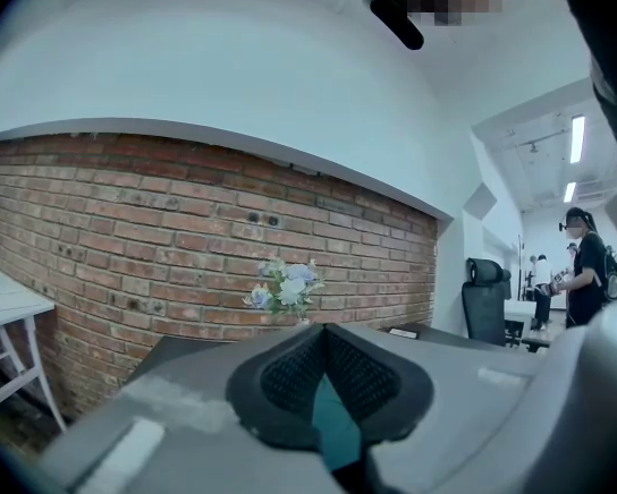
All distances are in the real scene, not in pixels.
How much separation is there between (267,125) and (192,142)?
0.29m

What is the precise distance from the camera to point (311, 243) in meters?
0.64

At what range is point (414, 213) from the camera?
2.860 ft

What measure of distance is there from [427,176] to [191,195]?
3.433 ft

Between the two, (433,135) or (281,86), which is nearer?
(281,86)

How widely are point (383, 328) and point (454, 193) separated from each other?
91.2 centimetres

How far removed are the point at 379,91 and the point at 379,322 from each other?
1160 millimetres

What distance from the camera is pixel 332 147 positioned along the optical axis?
0.53 meters

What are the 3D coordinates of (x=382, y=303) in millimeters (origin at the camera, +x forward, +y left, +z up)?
(758, -350, -272)

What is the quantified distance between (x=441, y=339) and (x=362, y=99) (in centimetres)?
115.9

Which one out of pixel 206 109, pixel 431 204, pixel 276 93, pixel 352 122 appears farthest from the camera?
pixel 431 204

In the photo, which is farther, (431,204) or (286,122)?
(431,204)

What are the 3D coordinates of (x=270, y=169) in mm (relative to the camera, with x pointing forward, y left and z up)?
(589, 143, 286)

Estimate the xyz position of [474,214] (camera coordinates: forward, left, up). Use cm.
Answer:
(83.6, -109.9, 19.7)

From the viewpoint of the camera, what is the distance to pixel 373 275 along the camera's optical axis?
0.74 m

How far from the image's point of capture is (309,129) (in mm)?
499

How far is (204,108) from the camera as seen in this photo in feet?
1.25

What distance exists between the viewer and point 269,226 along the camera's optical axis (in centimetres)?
58.6

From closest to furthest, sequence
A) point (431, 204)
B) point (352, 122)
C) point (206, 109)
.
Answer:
point (206, 109) < point (352, 122) < point (431, 204)

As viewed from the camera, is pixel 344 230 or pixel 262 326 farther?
pixel 344 230

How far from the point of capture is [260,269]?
22.43 inches

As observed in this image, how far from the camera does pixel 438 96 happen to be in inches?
33.24

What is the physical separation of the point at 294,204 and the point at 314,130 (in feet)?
0.90
